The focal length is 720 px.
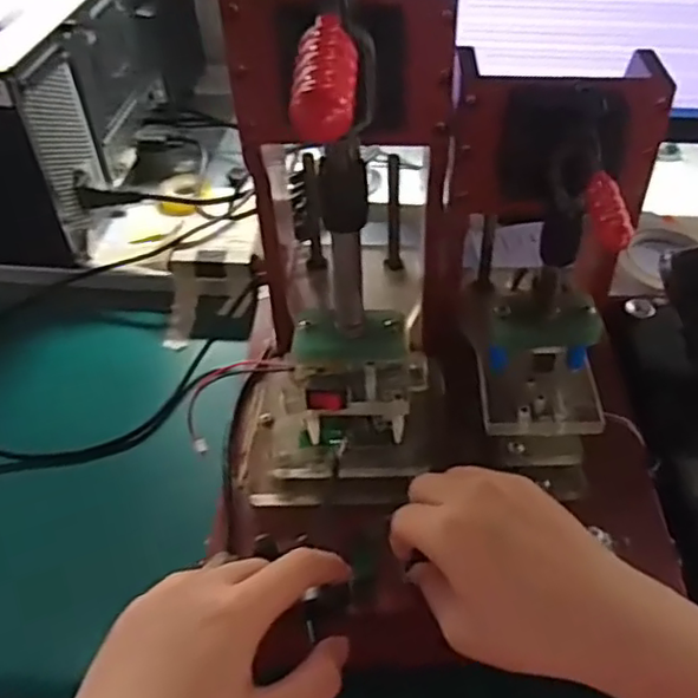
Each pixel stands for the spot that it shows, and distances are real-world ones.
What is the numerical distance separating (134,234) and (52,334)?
0.383 ft

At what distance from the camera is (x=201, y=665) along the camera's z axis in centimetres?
28.1

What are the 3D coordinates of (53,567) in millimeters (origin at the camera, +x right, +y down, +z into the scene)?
(-249, 187, 673)

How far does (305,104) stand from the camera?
225 millimetres

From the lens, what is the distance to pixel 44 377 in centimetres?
59.0

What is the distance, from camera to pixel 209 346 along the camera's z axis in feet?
1.952

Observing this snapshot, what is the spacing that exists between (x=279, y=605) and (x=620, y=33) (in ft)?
1.777

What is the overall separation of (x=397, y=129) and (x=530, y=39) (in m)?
0.331

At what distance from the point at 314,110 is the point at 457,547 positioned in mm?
184

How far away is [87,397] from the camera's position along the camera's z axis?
0.576 meters

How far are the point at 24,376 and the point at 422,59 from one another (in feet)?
1.364

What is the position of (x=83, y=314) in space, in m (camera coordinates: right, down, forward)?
(-0.218, -0.032, 0.637)

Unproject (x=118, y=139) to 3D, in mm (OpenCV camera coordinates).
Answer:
(-214, -204, 710)

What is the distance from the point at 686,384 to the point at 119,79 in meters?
0.563

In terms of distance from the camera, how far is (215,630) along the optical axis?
0.290 meters

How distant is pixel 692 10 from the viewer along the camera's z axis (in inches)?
21.92

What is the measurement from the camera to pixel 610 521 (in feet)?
1.295

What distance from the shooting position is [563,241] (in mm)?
342
